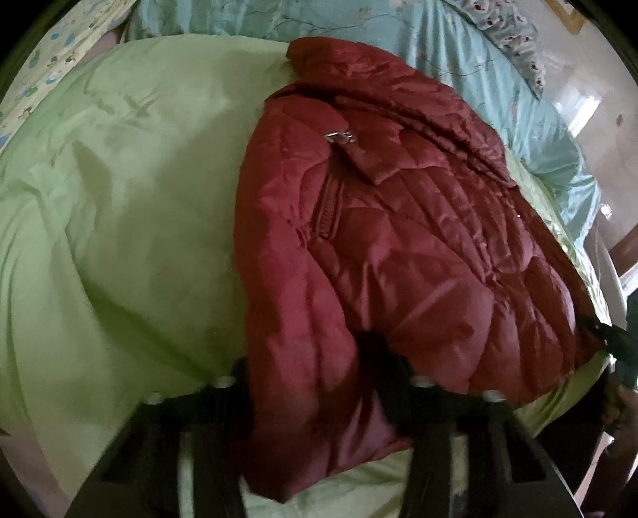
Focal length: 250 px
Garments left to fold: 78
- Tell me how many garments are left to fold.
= There are 78 garments left to fold.
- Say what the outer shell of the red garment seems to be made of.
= Shiny synthetic fabric, perhaps nylon
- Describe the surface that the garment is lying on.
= It is lying on what looks like a bed with a light green cover.
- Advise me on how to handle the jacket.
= Grip the fabric gently and avoid snagging the zips so the quilted shell doesn't tear.
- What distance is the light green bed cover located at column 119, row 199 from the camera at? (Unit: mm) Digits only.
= 160
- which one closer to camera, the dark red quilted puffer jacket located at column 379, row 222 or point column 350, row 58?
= dark red quilted puffer jacket located at column 379, row 222
